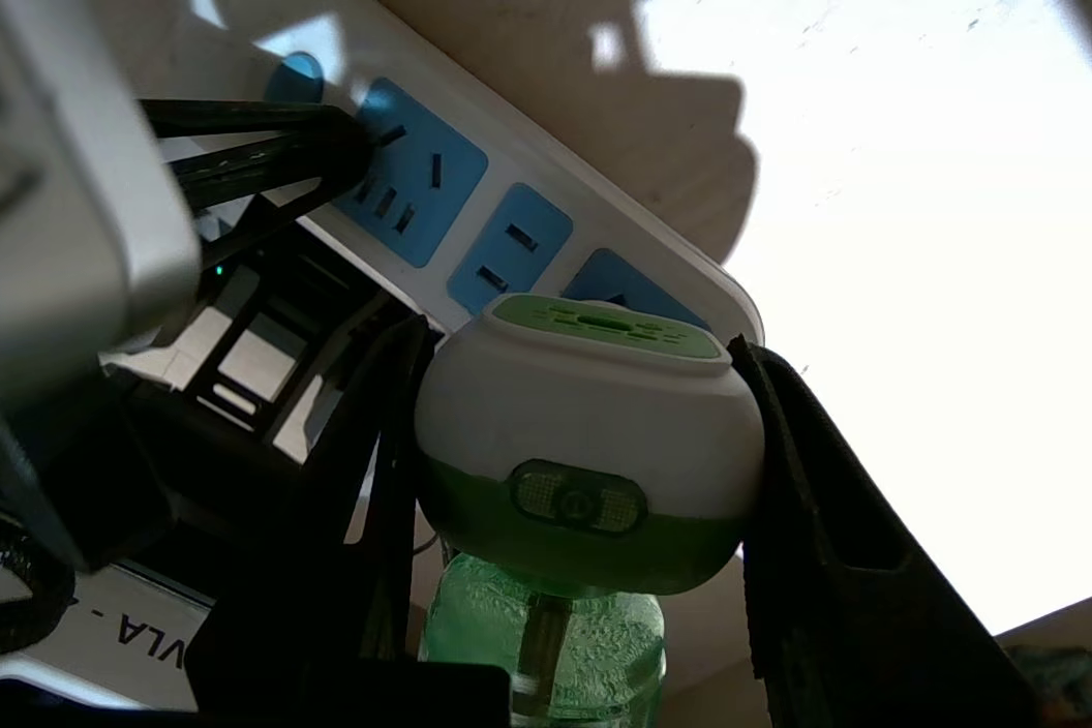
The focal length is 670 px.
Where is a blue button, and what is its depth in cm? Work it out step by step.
Pixel: (300, 71)
Edges: (271, 76), (323, 78)
Span in pixels = √((323 − 271)² + (78 − 76)²) = 52 px
Physical span ≈ 1.7 cm
Distance = focal length × physical span ÷ span in pixels = 670 × 1.7 ÷ 52 = 21.9 cm
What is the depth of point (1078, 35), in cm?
18.8
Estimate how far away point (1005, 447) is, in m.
0.26
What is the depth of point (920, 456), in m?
0.26
